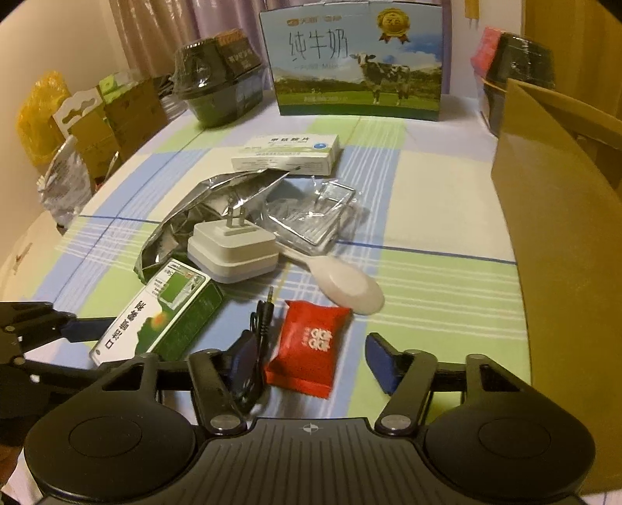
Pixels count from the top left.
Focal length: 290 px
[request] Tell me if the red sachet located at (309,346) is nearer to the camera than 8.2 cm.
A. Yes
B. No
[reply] B
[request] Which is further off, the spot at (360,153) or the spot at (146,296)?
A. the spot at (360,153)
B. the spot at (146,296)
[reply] A
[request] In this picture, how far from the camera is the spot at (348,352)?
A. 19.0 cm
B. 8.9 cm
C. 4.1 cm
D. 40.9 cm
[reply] A
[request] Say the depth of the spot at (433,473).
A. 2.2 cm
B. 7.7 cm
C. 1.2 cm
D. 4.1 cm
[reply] D
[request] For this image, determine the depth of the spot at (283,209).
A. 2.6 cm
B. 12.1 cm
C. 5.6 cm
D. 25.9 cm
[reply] D
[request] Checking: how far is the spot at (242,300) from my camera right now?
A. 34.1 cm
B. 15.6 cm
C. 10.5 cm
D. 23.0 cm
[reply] D
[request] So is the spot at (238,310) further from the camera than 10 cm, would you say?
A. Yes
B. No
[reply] A
